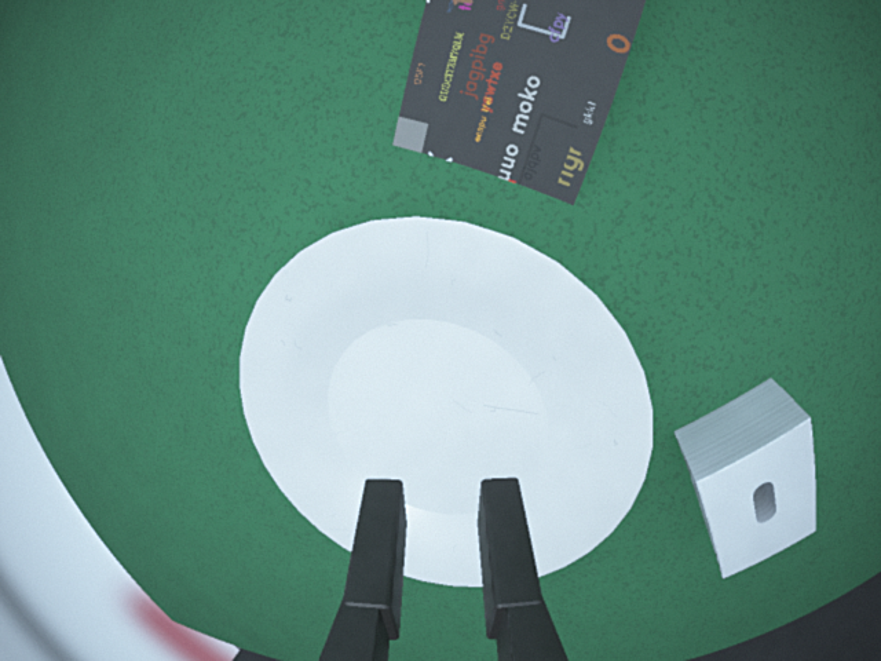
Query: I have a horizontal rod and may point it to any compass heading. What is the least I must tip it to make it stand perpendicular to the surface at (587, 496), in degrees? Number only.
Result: 66
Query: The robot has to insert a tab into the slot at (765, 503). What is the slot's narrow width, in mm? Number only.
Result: 8
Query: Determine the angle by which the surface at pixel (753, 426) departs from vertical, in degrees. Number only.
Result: 0
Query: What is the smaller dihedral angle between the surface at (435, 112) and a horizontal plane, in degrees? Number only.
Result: 14
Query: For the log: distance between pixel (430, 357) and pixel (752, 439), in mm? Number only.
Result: 112
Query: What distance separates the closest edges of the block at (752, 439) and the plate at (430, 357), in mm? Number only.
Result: 14
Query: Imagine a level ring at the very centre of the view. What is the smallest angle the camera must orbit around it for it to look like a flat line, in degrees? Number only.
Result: 66
